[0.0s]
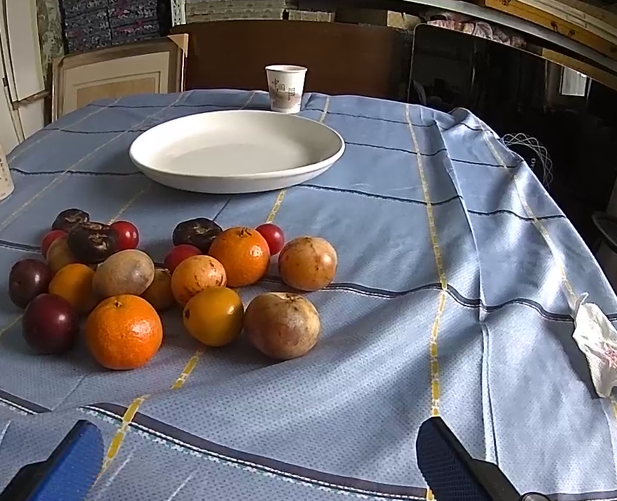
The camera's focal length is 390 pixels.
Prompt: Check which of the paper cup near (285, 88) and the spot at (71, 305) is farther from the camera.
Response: the paper cup near (285, 88)

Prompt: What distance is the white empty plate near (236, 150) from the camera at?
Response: approx. 510 mm

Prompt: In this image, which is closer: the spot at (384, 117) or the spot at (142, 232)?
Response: the spot at (142, 232)

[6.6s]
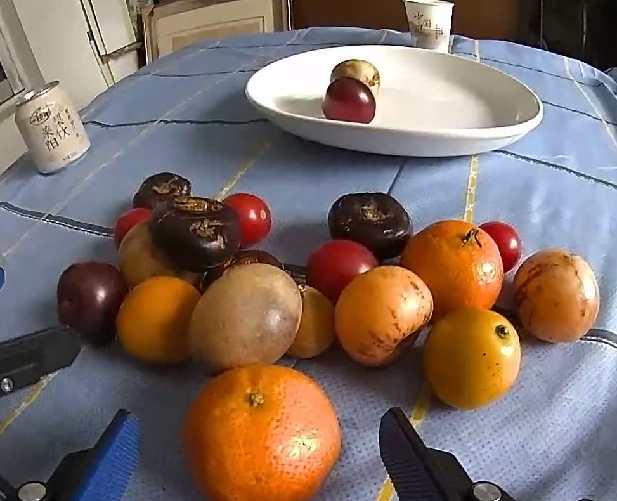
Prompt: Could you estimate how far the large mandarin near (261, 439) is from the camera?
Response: approx. 93 mm

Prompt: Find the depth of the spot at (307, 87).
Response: approx. 379 mm

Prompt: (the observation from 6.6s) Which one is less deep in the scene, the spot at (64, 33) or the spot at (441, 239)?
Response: the spot at (441, 239)

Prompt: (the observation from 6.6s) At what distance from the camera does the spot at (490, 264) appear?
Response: approx. 149 mm

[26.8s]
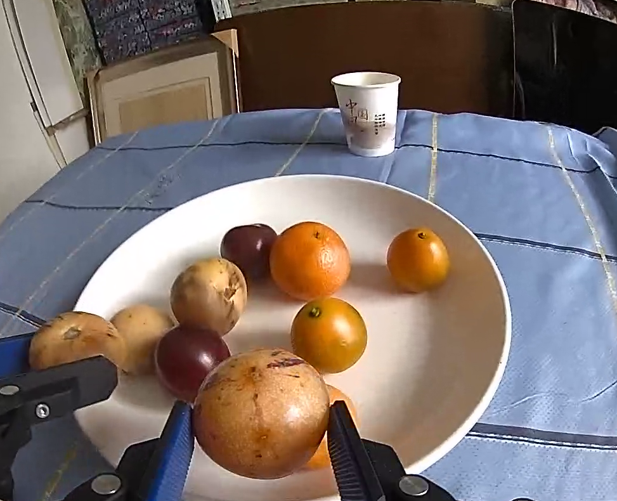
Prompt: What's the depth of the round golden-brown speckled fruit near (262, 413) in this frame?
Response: approx. 101 mm

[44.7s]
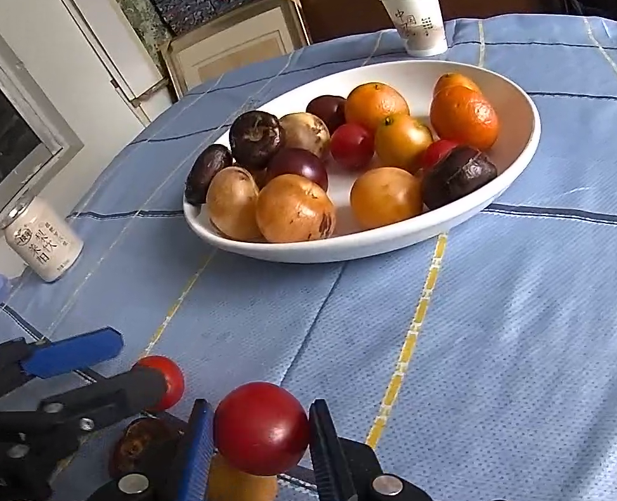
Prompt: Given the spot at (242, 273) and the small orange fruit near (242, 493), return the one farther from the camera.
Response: the spot at (242, 273)

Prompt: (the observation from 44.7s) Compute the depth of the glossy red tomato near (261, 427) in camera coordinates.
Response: approx. 108 mm

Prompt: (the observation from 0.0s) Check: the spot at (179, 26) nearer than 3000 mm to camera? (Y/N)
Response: Y

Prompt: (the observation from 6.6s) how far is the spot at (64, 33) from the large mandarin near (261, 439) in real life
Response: approx. 1631 mm

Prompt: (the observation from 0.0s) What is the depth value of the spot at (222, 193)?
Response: approx. 384 mm

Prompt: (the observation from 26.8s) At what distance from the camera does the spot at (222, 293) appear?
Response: approx. 206 mm

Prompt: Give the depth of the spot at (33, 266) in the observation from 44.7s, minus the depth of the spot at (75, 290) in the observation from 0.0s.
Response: 121 mm

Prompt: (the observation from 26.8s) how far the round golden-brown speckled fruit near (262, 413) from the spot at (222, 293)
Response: approx. 113 mm

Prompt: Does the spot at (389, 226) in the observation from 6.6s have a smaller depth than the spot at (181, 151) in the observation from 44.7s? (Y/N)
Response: Y

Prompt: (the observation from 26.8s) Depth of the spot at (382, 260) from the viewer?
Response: approx. 266 mm

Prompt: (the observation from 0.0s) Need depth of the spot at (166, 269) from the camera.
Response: approx. 273 mm

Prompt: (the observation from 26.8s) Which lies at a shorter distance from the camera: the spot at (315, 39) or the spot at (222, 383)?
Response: the spot at (222, 383)

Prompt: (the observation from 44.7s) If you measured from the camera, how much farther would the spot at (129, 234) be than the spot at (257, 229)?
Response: approx. 138 mm

